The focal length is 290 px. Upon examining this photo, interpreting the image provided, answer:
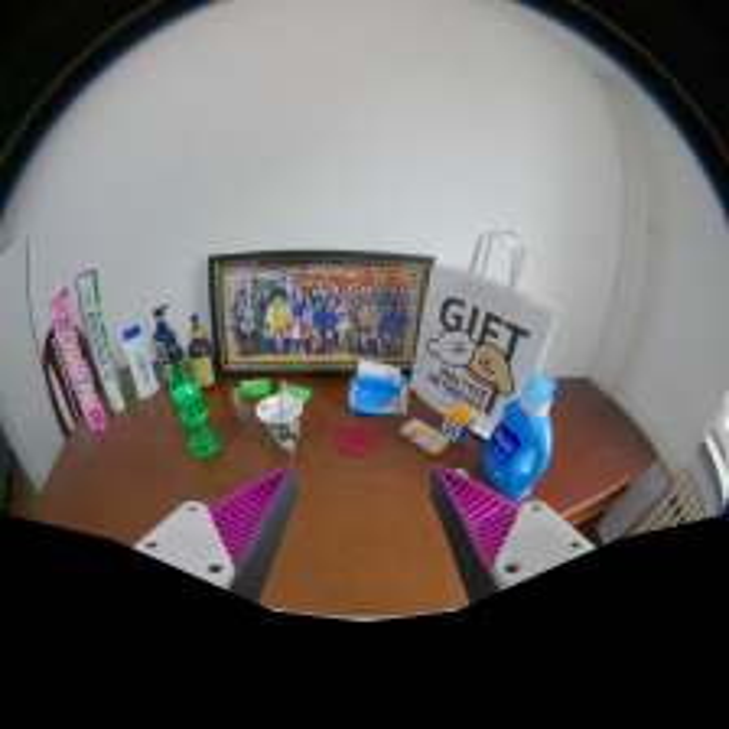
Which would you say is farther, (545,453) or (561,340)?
(561,340)

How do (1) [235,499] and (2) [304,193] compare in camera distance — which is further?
(2) [304,193]

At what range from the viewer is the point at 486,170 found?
26.16 inches

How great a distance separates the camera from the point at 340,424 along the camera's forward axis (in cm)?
65.0

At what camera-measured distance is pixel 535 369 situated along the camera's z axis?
494 mm

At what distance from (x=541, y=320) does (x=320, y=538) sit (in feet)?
1.806

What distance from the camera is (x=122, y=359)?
2.473 ft

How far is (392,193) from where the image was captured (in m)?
0.685

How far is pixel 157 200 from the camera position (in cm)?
56.2

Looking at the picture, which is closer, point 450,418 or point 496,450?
point 496,450

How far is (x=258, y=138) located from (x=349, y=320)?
60.4cm

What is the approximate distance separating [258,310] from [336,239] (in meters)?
0.290

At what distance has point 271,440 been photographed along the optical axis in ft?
1.775

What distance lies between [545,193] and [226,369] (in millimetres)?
1200

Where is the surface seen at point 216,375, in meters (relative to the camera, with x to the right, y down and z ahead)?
(-0.425, 0.035, 0.737)

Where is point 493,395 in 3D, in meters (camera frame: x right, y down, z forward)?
(0.283, 0.071, 0.584)

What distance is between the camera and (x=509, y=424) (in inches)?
18.71

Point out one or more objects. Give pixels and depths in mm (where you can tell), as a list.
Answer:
- blue jug (522, 440): 441 mm
- pink package (73, 356)
- brown wooden table (353, 538): 403 mm
- small green bottle (196, 421): 452 mm
- small pale cup (284, 414)
